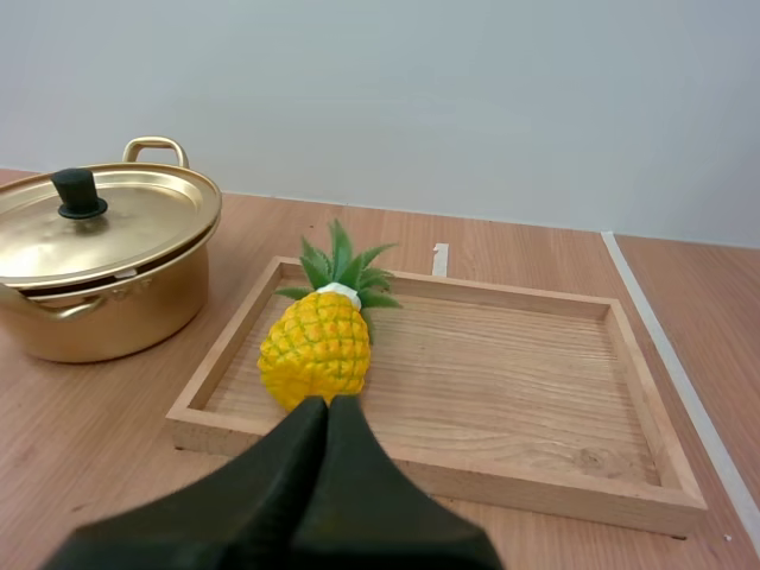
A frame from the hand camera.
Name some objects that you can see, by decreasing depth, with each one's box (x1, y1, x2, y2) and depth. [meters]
- wooden tray: [167, 258, 707, 536]; 0.274 m
- gold pot: [0, 137, 221, 362]; 0.260 m
- yellow toy pineapple: [258, 221, 400, 411]; 0.224 m

